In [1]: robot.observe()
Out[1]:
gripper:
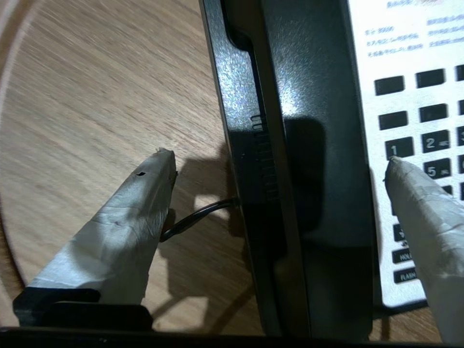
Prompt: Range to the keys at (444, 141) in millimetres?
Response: 151 mm

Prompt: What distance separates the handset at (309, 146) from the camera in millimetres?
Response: 133 mm

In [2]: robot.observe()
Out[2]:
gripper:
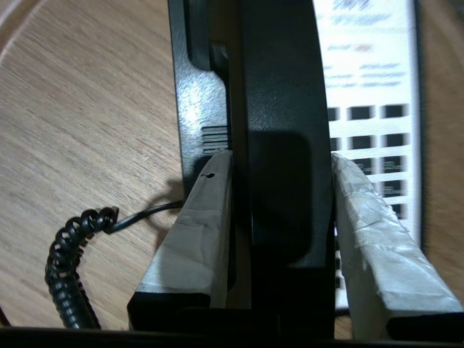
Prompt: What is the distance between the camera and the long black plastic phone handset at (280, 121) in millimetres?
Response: 104 mm

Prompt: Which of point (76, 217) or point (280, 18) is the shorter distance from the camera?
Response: point (280, 18)

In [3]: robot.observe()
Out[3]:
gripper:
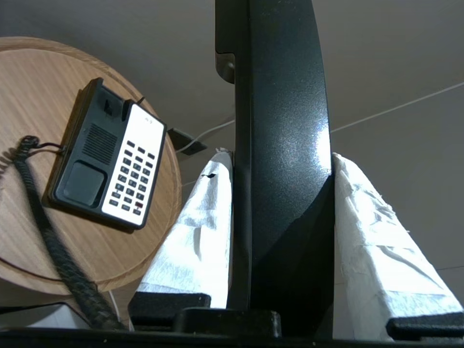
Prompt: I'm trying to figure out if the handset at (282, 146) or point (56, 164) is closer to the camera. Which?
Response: the handset at (282, 146)

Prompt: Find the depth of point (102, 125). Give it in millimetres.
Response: 496 mm

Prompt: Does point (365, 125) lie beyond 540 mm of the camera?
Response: yes

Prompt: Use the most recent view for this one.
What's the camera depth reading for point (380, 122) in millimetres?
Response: 1005 mm

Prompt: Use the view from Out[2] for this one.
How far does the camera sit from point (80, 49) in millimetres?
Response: 218 mm

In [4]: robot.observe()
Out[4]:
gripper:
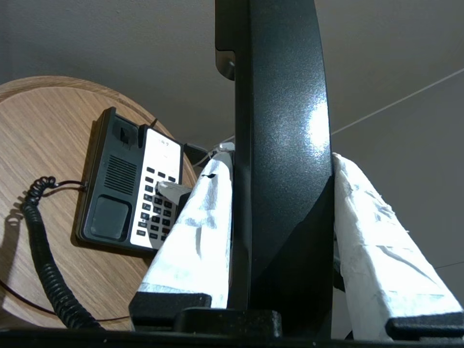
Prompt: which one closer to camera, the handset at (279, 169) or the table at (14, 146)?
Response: the handset

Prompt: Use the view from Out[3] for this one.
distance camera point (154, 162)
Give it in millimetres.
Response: 563 mm

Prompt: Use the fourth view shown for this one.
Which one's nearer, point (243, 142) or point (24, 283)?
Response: point (243, 142)

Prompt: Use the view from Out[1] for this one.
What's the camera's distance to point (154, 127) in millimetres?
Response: 199 mm

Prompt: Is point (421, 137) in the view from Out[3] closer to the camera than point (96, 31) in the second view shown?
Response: no

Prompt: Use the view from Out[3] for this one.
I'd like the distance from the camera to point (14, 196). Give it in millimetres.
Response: 406 mm

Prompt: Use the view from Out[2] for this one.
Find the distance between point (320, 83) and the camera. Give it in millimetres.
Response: 108 mm

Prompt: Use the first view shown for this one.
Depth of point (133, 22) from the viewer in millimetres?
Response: 198 mm

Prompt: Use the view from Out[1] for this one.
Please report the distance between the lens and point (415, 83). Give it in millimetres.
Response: 148 mm

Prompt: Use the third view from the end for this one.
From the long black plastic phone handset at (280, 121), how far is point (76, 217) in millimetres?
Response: 166 mm

